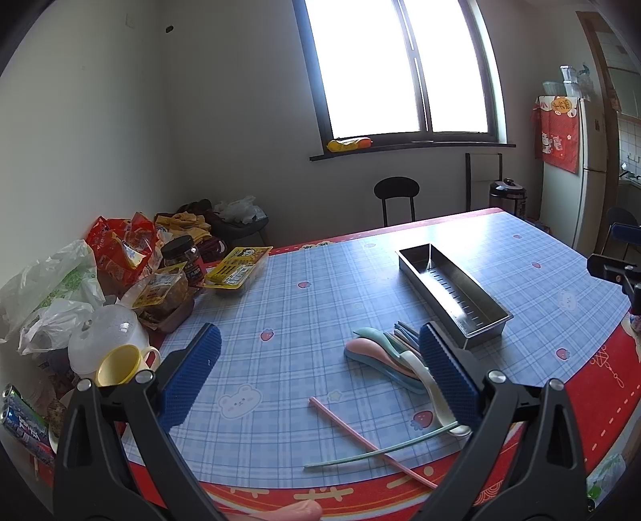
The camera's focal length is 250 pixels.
distance from the empty steel utensil tray at pixel [452, 290] to the pink chopstick at pixel [369, 441] is roughly 32.2 cm
The camera sees the empty steel utensil tray at pixel [452, 290] at a depth of 42.6 cm.
From the lens, the pink chopstick at pixel [369, 441] is about 22.1 cm away.
Out of the surface at [212, 114] and the surface at [324, 431], closest to the camera is the surface at [324, 431].
